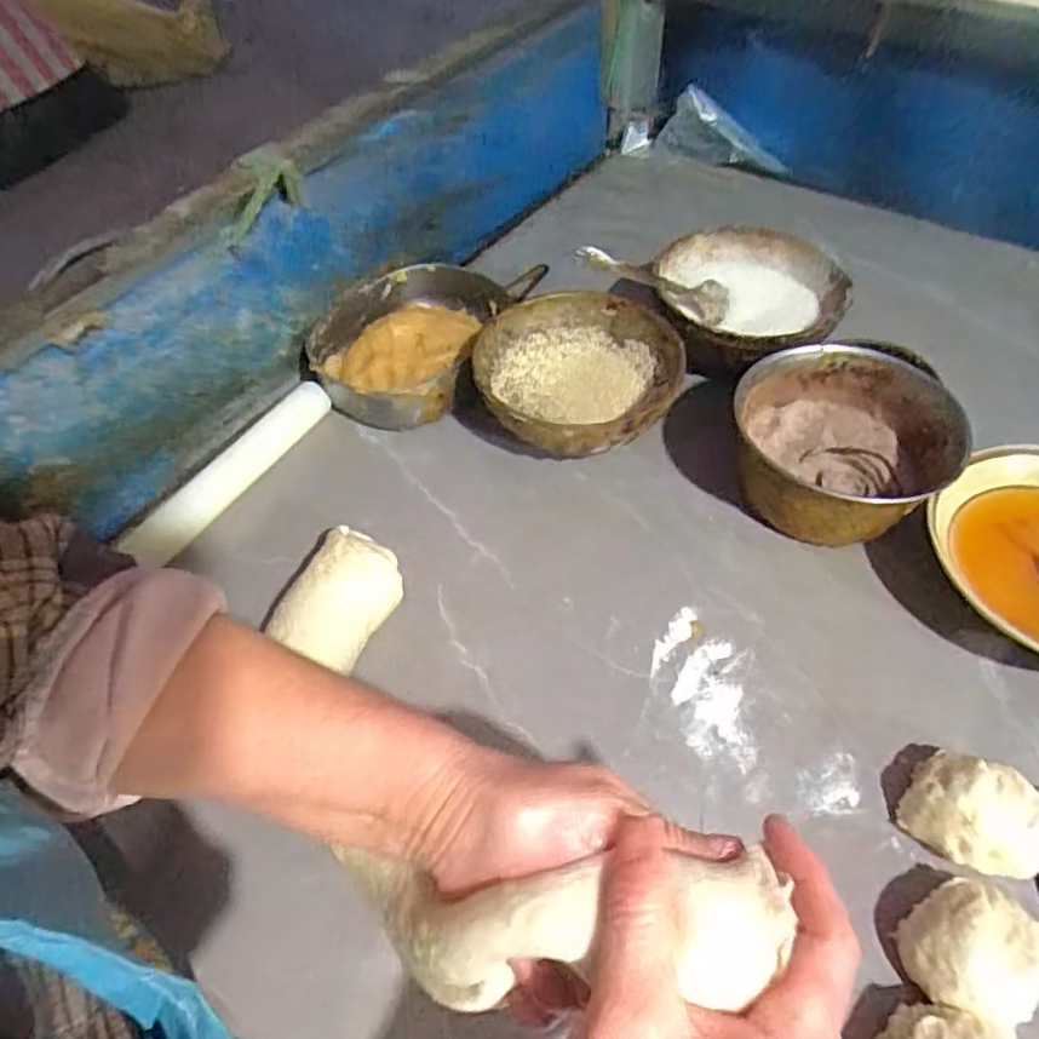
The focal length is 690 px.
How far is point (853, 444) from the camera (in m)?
0.45
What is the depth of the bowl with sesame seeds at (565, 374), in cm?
54.0
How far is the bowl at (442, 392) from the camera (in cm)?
59.3
